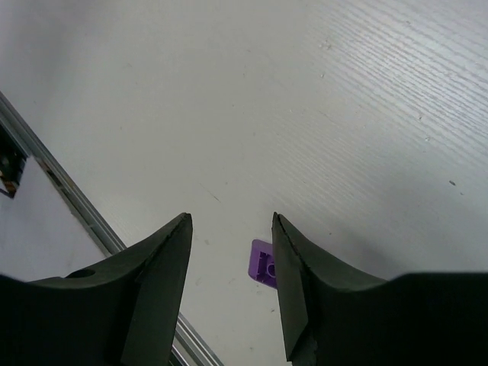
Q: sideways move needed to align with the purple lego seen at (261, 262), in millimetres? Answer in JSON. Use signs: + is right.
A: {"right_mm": 22}
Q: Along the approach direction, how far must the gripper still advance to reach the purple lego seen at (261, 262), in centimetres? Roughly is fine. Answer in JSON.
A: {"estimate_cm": 4}
